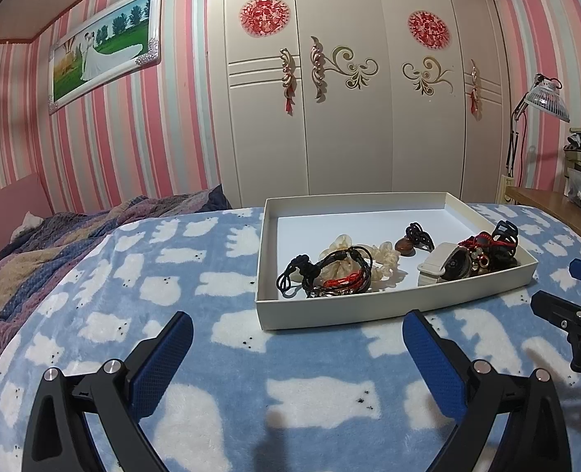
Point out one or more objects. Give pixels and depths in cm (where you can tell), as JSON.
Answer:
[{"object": "white strap", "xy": [434, 260], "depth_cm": 20.9}, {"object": "cream hair tie", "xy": [383, 258]}, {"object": "striped quilt", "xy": [29, 252]}, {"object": "shallow white tray", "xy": [362, 307], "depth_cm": 19.6}]

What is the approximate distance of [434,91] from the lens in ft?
2.98

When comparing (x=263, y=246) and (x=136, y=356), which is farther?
(x=263, y=246)

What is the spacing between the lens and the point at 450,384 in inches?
2.28

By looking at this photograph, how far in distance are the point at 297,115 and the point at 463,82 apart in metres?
0.86

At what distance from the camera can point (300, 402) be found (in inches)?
5.64

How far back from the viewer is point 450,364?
6.1 centimetres

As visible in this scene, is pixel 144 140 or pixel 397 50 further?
pixel 144 140

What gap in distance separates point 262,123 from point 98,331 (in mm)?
1011

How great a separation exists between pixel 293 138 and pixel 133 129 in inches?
53.15

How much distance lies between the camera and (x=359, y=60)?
881 millimetres

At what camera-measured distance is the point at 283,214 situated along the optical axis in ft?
1.35

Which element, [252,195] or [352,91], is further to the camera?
[252,195]

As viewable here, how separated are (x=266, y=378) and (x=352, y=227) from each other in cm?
26.3

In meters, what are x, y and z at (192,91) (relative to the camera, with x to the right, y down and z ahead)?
(-0.671, -0.991, 1.445)

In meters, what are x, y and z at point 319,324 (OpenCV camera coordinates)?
(0.024, 0.074, 0.203)

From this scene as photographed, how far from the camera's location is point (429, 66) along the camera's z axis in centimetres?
85.6

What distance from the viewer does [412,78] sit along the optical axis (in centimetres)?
89.6
